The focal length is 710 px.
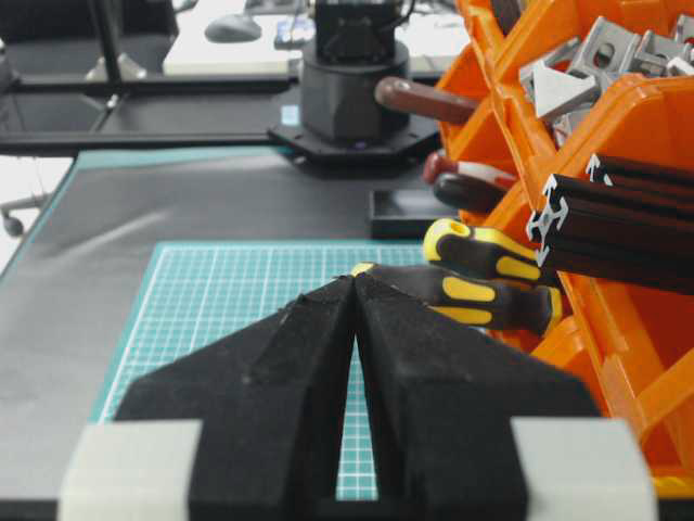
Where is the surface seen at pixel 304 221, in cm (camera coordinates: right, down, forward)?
(-3.7, -4.6, 66.6)

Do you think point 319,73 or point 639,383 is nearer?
point 639,383

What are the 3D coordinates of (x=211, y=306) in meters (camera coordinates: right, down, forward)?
(-0.106, 0.029, 0.570)

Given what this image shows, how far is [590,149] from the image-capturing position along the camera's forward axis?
0.721ft

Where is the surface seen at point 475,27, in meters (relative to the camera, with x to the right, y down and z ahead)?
(0.071, -0.130, 0.375)

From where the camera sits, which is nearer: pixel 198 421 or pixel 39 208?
pixel 198 421

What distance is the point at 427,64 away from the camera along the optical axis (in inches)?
43.70

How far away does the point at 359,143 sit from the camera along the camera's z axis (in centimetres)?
74.7

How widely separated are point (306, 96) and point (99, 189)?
24.0 cm

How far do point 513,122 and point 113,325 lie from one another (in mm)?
379

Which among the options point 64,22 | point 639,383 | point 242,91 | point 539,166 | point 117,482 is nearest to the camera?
point 117,482

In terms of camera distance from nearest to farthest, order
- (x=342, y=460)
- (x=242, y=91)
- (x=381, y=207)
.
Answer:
(x=342, y=460) → (x=381, y=207) → (x=242, y=91)

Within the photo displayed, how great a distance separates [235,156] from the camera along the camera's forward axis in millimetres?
761

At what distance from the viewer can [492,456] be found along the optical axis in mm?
75

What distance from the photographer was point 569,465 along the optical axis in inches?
2.64

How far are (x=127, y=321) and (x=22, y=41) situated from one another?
1.442 metres

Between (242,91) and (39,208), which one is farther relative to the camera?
(242,91)

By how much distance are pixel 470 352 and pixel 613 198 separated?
12.6 centimetres

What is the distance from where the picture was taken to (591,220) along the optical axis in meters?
0.198

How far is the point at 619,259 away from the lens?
0.204 metres

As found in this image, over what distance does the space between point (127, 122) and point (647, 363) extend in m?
0.762

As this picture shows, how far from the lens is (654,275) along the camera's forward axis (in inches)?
8.07

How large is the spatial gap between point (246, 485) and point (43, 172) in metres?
0.805
